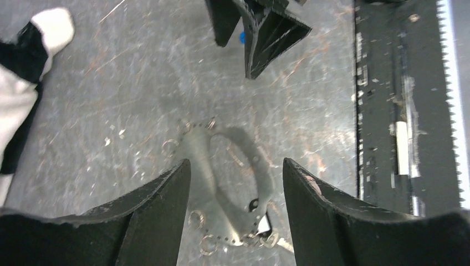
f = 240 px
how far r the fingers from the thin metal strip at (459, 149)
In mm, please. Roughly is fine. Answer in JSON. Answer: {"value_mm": 316}
